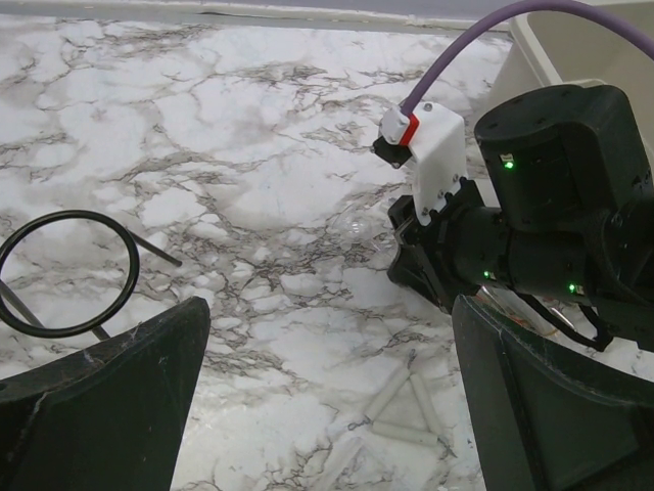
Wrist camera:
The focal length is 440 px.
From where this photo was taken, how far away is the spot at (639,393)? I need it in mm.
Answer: 67 mm
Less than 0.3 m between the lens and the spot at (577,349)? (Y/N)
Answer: N
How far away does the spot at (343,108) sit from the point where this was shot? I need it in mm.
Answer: 511 mm
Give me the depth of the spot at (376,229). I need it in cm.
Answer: 45.0 cm
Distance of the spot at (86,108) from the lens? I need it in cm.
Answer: 47.0 cm
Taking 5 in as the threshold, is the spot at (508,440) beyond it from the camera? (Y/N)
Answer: N
